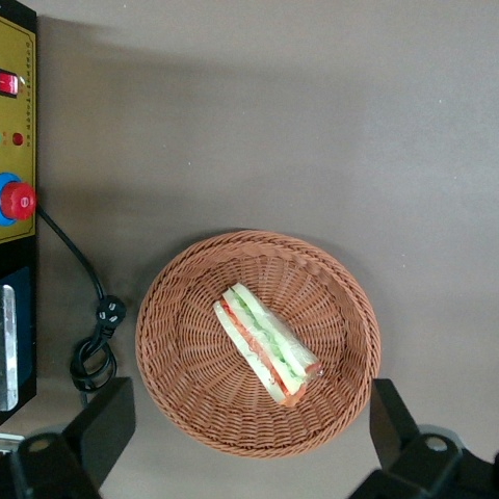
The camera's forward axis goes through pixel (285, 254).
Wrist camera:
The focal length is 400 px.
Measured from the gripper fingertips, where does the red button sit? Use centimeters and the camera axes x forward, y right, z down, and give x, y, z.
(26.5, -29.0, -11.3)

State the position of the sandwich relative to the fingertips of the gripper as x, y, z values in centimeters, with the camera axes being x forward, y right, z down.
(26.9, -0.9, 4.2)

